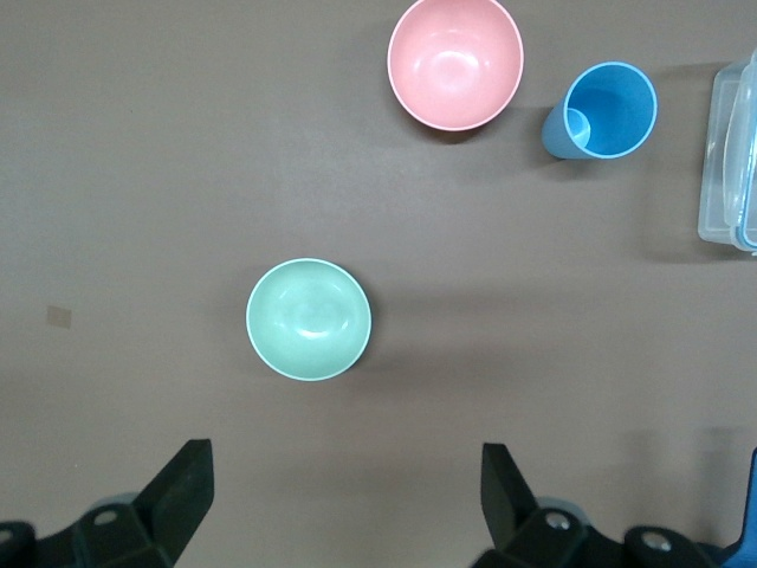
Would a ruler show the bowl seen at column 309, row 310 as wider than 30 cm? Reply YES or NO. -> NO
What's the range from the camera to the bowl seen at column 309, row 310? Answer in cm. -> 53.9
